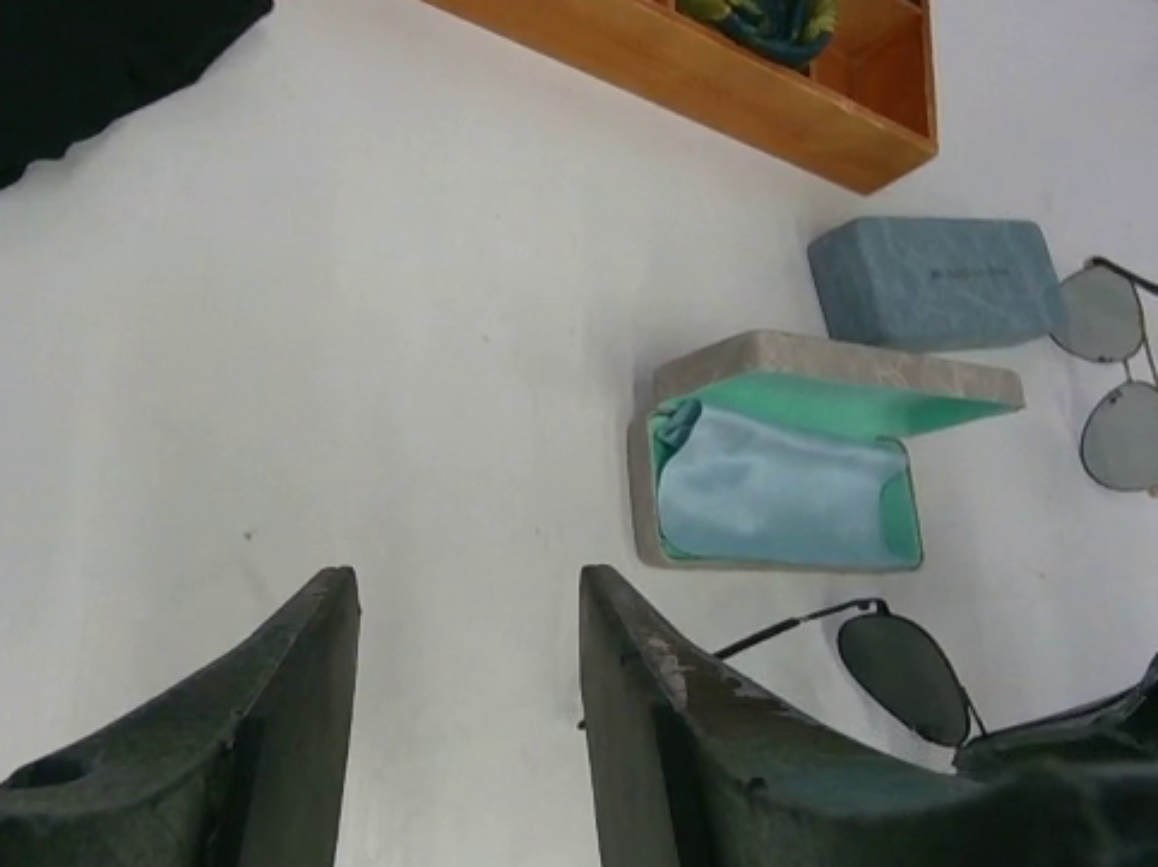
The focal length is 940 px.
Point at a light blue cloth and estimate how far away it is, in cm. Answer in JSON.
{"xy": [748, 491], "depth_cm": 42.0}
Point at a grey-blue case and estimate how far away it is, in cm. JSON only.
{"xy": [904, 284], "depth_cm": 46.3}
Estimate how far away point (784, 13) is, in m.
0.45
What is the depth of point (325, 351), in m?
0.35
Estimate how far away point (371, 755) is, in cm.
32.6
